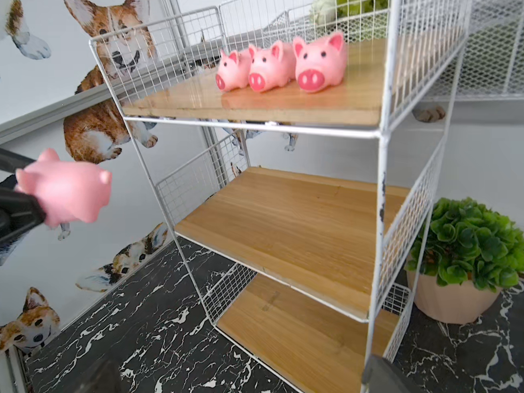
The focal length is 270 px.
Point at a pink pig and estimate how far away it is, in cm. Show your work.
Pixel: (321, 57)
Endpoints: (296, 65), (347, 58)
Span in pixels = √((347 - 296)² + (65 - 58)²) = 51 px
Physical span ≈ 3.3 cm
Depth = focal length · physical span / span in pixels = 270 · 3.3 / 51 = 17.5 cm
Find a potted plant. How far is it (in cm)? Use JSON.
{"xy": [476, 256], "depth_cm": 34.2}
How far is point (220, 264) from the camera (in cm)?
69.1
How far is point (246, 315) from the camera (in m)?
0.546
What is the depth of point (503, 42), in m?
0.284
